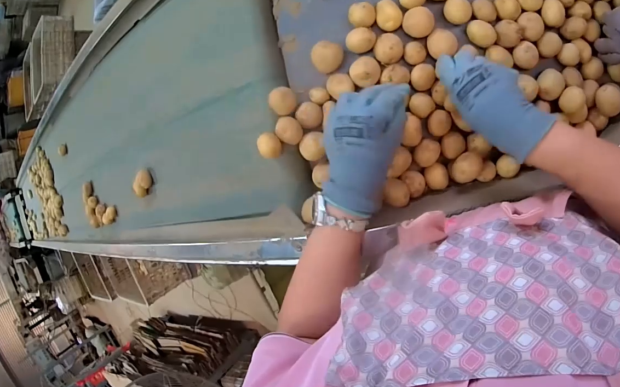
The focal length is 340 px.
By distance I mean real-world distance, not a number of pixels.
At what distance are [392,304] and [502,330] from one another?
0.097 metres

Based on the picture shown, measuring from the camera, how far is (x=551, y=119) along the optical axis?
283mm

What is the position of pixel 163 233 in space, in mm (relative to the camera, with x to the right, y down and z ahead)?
(-355, 97, 747)

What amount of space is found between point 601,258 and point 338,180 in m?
0.283

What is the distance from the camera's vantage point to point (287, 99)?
48.2cm

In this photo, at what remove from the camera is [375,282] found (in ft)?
0.986

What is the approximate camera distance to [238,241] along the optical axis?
545 mm

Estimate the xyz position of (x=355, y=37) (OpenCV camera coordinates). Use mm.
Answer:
(56, -219, 436)

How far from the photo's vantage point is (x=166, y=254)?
27.41 inches

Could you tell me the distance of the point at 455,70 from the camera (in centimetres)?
35.1

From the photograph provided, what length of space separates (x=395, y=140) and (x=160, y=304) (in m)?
3.207

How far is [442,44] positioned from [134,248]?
824mm

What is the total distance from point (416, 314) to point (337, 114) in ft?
0.794

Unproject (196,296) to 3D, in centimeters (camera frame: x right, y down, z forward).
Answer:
(-95.0, 81.6, 252.8)

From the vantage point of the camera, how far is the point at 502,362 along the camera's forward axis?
0.545ft

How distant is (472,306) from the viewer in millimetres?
217

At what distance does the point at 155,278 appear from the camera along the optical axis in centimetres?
137.6
